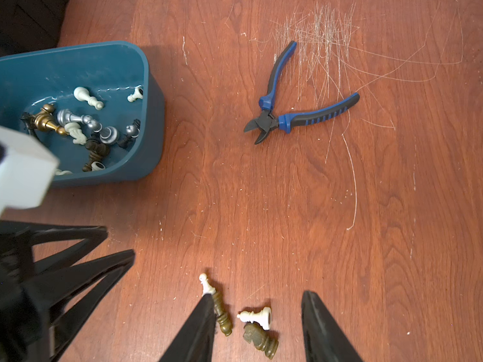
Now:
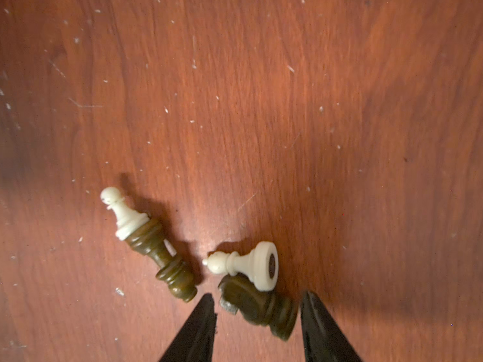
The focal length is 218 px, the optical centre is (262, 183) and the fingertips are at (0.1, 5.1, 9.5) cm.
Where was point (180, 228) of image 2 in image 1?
[227, 297]
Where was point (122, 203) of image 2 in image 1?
[206, 281]
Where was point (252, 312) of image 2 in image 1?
[258, 343]
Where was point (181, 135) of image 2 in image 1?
[237, 254]
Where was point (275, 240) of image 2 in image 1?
[271, 307]
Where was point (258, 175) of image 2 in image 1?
[267, 276]
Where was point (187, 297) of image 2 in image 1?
[227, 333]
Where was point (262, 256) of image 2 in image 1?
[266, 313]
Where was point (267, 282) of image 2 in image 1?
[267, 325]
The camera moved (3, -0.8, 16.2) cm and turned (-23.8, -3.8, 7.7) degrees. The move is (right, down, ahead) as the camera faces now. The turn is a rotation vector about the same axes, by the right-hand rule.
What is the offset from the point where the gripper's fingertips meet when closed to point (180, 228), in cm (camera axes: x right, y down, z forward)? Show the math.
In image 1: (227, 297)
Lens distortion: small
With the camera's turn undone = (227, 297) rotated by (23.8, 3.8, -7.7) degrees = (253, 200)
Parallax in x = 253 - 180 = 73 px
Pixels from centre = 253 - 262 = -9 px
Depth = (focal length · move right - pixels from centre · move ahead) / parallax = (218 · 3 - (-9) · 16.2) / 73 = (654 - (-145.8)) / 73 = 799.8 / 73 = 11.0 cm
Right of the camera ≈ -4.1 cm
Down from the camera ≈ 2.1 cm
From the fingertips = (right, down, depth) - fingertips = (-4.1, 2.1, 11.0) - (0.1, 5.1, 9.5) = (-4.2, -3.0, 1.5) cm
Is that point where the fingertips would close? no
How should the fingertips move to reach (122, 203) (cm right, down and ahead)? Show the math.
In image 1: (206, 281)
Lens distortion: small
With the camera's turn undone = (206, 281) rotated by (23.8, 3.8, -7.7) degrees = (232, 189)
Parallax in x = 232 - 122 = 110 px
Pixels from centre = 232 - 262 = -30 px
Depth = (focal length · move right - pixels from centre · move ahead) / parallax = (218 · 3 - (-30) · 16.2) / 110 = (654 - (-486)) / 110 = 1140 / 110 = 10.4 cm
Right of the camera = (x - centre x) · depth / focal length = (122 - 262) · 10.4 / 218 = -6.7 cm
Down from the camera = (y - centre y) · depth / focal length = (203 - 183) · 10.4 / 218 = 1.0 cm
From the fingertips = (right, down, depth) - fingertips = (-6.7, 1.0, 10.4) - (0.1, 5.1, 9.5) = (-6.8, -4.1, 0.9) cm
Is that point where the fingertips would close? no
